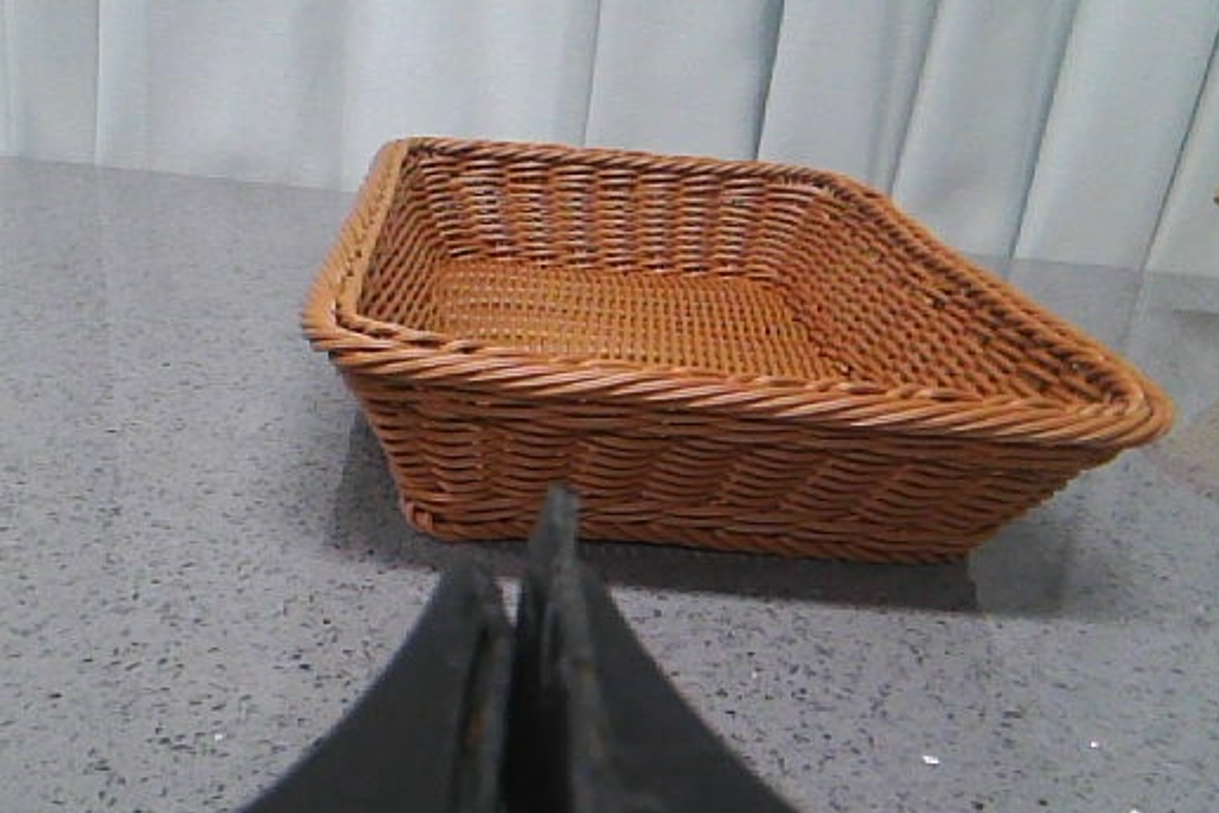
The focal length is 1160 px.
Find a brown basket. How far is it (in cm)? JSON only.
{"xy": [735, 350], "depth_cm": 49.6}
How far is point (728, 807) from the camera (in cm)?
7.4
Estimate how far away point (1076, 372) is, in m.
0.357
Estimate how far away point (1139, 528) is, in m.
0.401
